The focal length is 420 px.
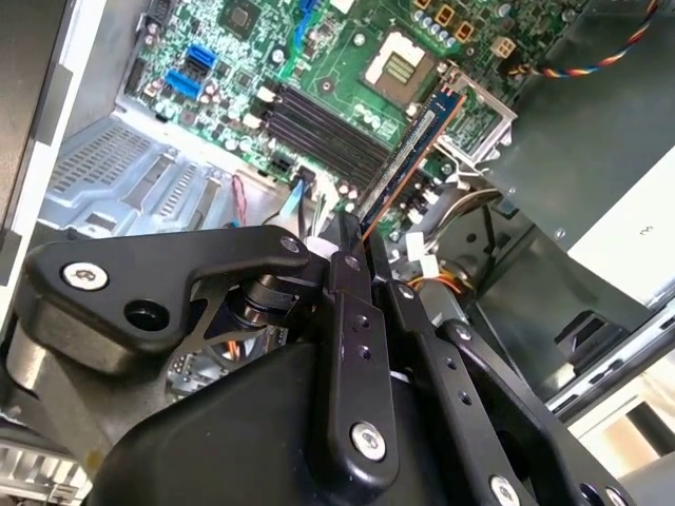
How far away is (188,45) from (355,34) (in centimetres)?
11.5

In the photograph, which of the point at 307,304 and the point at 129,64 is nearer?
the point at 307,304

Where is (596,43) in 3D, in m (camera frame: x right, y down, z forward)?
(0.172, -0.138, 0.273)

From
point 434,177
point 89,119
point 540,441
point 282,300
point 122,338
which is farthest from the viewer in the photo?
point 434,177

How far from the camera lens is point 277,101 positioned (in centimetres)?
29.7

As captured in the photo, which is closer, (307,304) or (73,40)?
(307,304)

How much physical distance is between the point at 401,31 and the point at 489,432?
0.282 meters

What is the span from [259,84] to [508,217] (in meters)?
0.248

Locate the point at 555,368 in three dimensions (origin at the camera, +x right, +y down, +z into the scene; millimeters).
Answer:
(162, 86, 306)

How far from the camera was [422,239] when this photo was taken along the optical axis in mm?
348

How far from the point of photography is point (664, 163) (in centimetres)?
20.1

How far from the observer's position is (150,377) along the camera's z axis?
6.7 centimetres

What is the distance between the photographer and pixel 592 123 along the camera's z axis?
0.248m

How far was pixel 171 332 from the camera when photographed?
66 mm

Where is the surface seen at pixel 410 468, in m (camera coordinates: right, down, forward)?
(0.012, 0.036, 0.069)

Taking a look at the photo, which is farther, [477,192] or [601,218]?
[477,192]

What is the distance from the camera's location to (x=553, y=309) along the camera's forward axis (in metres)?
0.337

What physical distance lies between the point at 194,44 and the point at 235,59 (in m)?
0.028

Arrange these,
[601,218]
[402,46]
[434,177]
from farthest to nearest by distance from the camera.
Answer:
1. [434,177]
2. [402,46]
3. [601,218]

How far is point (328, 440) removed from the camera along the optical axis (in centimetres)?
6.0

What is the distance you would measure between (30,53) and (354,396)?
0.156 metres

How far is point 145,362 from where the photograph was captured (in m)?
0.064

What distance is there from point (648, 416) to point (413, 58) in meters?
1.227
